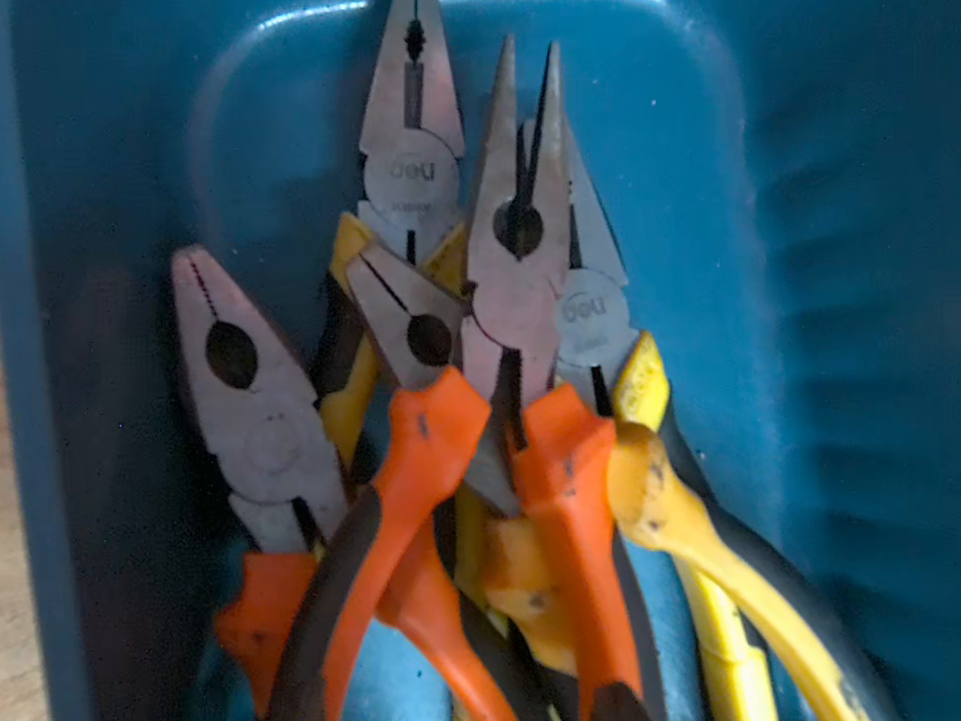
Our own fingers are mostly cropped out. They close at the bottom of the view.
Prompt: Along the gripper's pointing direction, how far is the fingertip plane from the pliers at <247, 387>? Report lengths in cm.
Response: 4.6

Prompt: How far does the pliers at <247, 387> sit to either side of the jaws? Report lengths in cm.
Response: left 3.7

